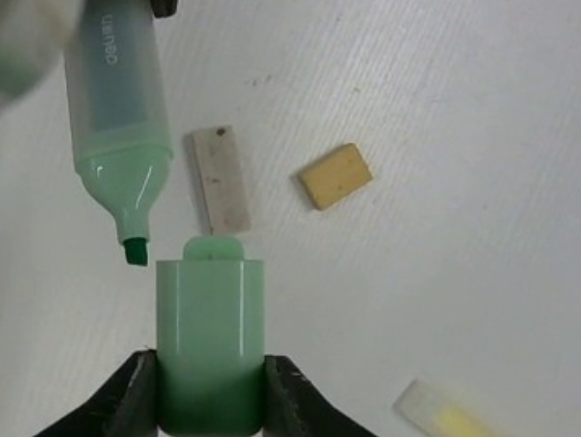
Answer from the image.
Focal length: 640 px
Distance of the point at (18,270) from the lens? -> 30.8 cm
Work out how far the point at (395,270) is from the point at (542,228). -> 9.0 cm
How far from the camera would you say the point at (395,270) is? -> 36.0 cm
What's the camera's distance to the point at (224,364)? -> 13.1 cm
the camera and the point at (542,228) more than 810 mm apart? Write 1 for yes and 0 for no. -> 0
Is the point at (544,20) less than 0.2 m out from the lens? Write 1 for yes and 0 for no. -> 0
